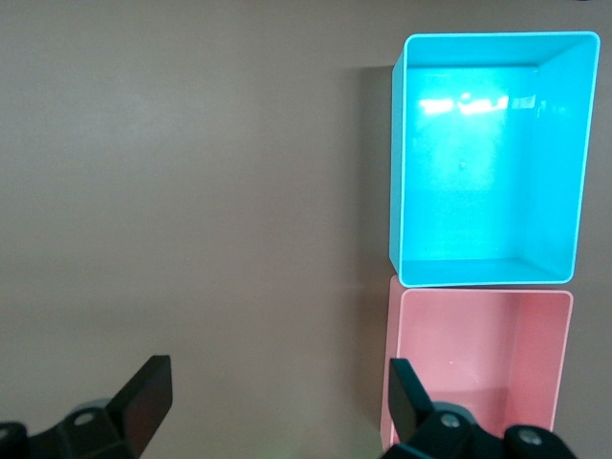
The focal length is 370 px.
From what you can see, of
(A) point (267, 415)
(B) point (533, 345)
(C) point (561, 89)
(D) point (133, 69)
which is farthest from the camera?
(A) point (267, 415)

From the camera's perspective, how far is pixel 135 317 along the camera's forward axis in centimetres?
60.4

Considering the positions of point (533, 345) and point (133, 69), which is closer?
point (133, 69)

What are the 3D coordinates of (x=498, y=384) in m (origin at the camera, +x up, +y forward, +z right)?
(-0.265, 0.632, 0.328)

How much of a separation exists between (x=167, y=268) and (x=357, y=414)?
40.8 cm

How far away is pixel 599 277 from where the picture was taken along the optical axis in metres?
0.60

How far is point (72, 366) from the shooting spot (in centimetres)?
61.7

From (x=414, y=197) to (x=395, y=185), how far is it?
0.210 ft

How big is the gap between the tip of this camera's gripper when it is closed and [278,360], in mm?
486

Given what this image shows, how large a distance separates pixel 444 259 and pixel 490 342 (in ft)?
0.55

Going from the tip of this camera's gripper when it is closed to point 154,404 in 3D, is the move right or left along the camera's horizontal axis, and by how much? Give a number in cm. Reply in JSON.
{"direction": "left", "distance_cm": 4.5}

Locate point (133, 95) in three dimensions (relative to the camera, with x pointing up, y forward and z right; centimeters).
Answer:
(20.1, 54.4, -25.9)

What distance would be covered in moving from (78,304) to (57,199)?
0.17 m

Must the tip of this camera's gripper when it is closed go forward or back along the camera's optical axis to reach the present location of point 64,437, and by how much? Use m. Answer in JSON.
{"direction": "back", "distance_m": 0.065}

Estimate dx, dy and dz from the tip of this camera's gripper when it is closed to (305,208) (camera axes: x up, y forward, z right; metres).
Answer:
(0.094, 0.413, 0.006)

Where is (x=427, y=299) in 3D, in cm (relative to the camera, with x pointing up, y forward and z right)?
(-11.2, 60.2, 19.5)

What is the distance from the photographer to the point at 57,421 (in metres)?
0.64

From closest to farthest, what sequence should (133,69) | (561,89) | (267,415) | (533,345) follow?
(561,89)
(133,69)
(533,345)
(267,415)

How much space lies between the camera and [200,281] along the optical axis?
0.59m

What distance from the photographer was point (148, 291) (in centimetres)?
59.7

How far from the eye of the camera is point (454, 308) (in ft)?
1.99

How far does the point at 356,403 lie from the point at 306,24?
0.61 metres

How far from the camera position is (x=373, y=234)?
58.6 cm

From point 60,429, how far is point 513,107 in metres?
0.64

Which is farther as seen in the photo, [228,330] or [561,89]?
[228,330]

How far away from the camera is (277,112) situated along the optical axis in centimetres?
55.2

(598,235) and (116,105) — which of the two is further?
(598,235)
